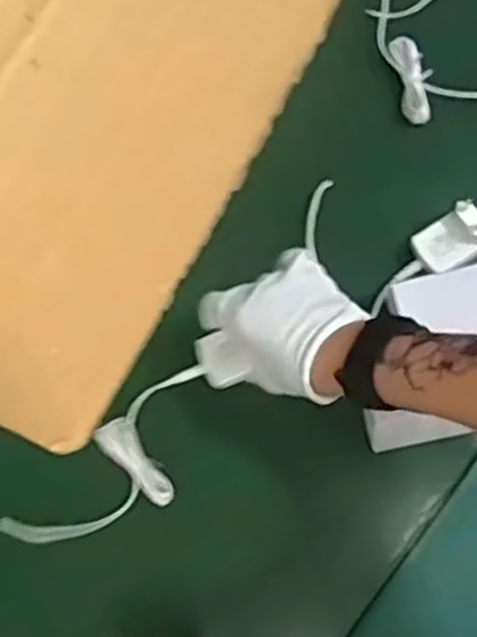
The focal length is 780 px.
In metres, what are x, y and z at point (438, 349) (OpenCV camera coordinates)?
(0.111, 0.017, 0.427)

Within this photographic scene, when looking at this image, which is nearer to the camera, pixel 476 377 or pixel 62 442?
pixel 62 442

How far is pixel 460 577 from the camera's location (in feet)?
1.87

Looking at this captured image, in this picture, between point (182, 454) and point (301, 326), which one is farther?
point (182, 454)

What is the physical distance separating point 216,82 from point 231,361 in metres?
0.39

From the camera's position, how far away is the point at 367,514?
589mm

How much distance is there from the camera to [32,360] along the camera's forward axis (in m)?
0.19

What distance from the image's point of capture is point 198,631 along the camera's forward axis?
587mm

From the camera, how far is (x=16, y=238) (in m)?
0.19

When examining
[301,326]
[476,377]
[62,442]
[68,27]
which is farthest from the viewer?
[301,326]

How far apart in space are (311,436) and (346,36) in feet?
1.16

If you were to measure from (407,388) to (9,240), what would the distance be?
289 mm

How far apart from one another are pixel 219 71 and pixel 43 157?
4.8 cm

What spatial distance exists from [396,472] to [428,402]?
17.9cm

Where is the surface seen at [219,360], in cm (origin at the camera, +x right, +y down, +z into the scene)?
(-1.3, 3.1, 57.9)

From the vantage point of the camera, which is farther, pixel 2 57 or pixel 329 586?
pixel 329 586

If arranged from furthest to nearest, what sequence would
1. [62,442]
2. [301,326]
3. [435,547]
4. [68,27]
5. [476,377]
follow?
1. [435,547]
2. [301,326]
3. [476,377]
4. [68,27]
5. [62,442]

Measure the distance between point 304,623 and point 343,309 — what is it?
0.25 meters

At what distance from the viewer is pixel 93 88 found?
0.20 m

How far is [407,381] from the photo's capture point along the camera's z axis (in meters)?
0.43

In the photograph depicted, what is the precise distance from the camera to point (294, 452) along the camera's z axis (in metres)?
0.60

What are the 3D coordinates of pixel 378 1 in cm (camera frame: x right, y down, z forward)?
(12.5, -28.0, 70.4)

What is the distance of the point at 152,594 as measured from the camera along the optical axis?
0.59 m
